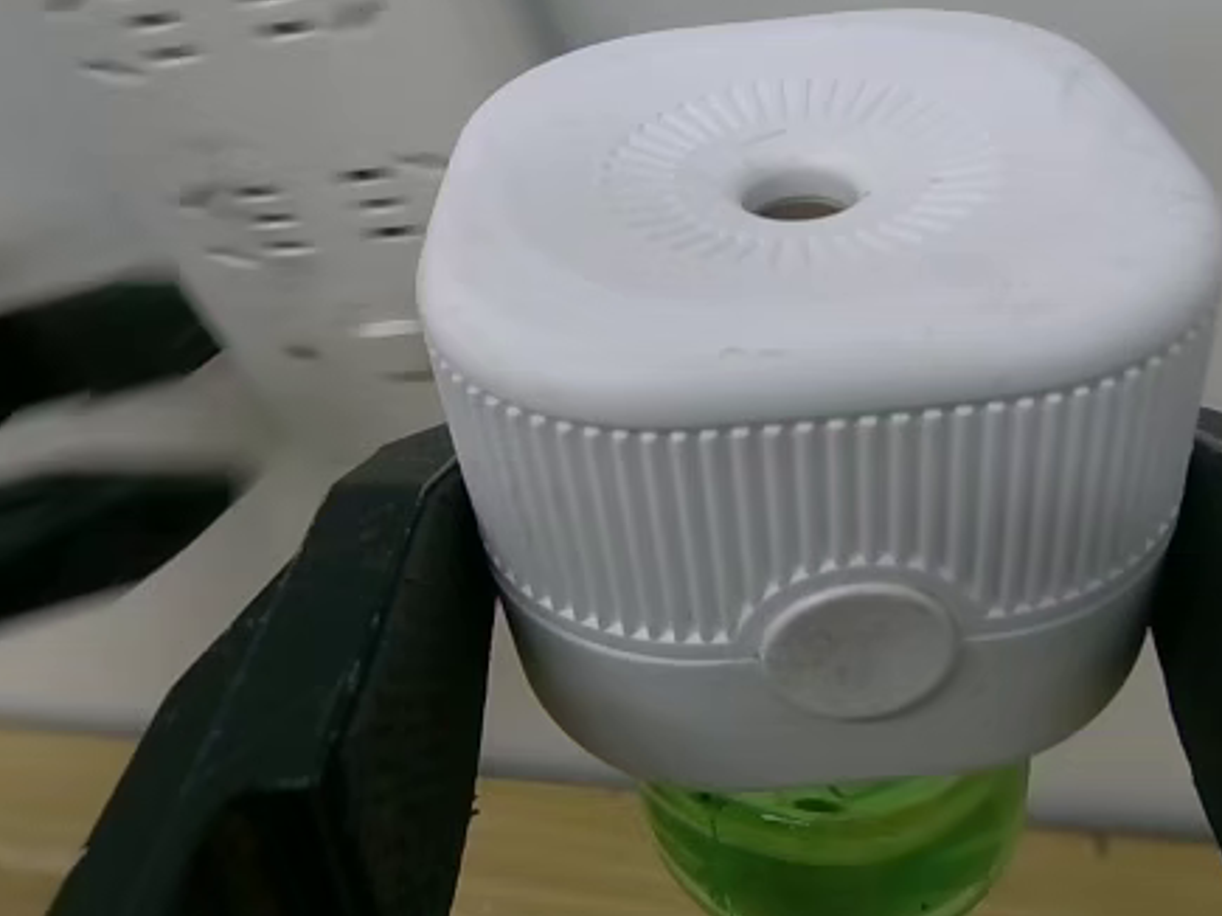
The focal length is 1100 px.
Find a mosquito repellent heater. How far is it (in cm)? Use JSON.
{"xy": [821, 394], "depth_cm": 6.5}
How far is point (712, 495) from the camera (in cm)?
6.7
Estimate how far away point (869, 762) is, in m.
0.080
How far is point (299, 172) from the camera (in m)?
0.193
